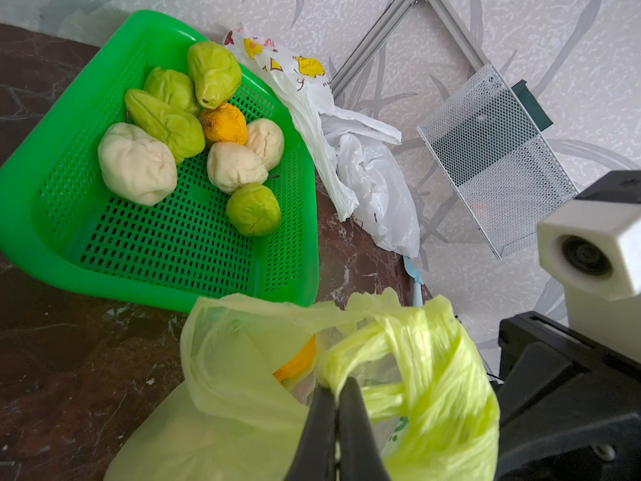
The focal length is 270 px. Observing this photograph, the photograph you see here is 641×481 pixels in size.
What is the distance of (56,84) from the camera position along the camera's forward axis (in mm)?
340

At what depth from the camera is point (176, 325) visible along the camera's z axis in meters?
0.30

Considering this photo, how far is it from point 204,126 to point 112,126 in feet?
0.32

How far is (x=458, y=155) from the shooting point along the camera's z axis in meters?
0.57

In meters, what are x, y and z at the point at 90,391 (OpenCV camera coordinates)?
(-0.192, 0.119, 0.241)

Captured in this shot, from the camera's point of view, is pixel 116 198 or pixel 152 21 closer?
pixel 116 198

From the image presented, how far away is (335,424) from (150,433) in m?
0.24

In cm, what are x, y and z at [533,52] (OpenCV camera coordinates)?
(46.3, -38.1, 54.9)

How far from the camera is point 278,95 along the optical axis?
1.421ft

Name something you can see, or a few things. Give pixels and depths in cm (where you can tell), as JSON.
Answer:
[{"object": "green perforated basket", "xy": [38, 217], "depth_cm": 20.9}, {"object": "orange pear", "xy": [299, 362]}]

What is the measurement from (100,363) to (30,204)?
0.447ft

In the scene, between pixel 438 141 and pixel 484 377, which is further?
pixel 438 141

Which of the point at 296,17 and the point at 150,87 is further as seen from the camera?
the point at 296,17

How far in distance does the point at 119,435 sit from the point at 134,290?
0.13m

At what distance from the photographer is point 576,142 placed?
1.769 ft

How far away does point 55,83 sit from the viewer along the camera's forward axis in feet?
1.12

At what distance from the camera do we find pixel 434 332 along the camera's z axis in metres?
0.10

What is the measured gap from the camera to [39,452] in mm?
211
